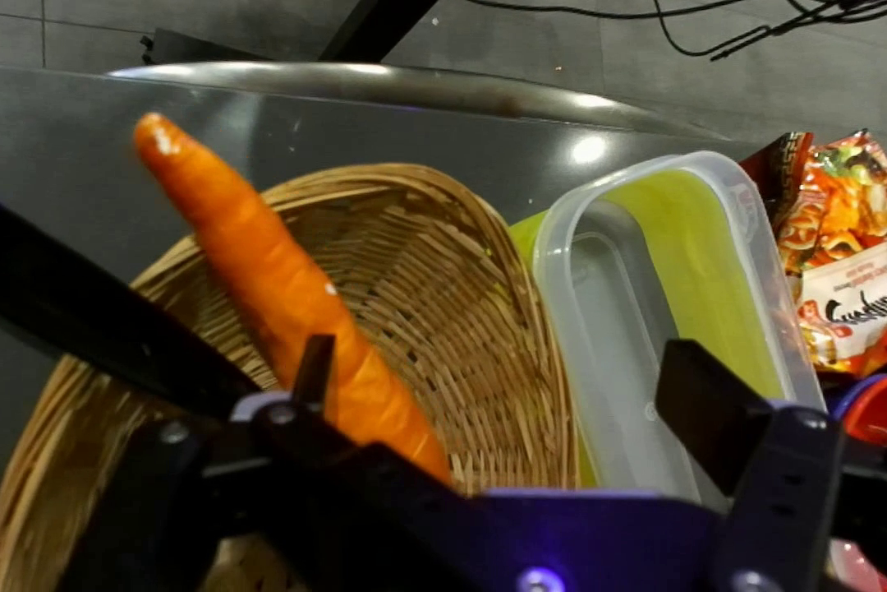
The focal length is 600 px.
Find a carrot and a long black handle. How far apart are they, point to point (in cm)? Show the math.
Carrot: at (325, 321), depth ≈ 15.9 cm
Long black handle: at (30, 267), depth ≈ 14.4 cm
Offset across the image ≈ 7.0 cm
Depth offset = 15.9 - 14.4 = 1.5 cm
Total distance = sqrt(offset across the image^2 + depth offset^2) = sqrt(7.0^2 + 1.5^2) = 7.2 cm
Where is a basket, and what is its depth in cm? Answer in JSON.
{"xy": [457, 329], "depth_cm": 22.8}
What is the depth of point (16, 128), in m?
0.209
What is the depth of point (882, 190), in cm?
35.1
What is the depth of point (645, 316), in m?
0.312
